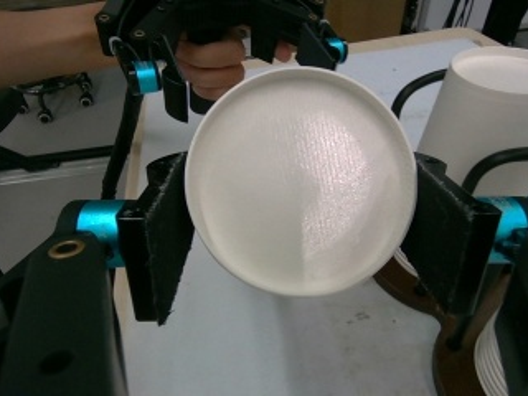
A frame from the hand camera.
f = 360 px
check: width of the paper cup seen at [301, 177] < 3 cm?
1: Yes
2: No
2
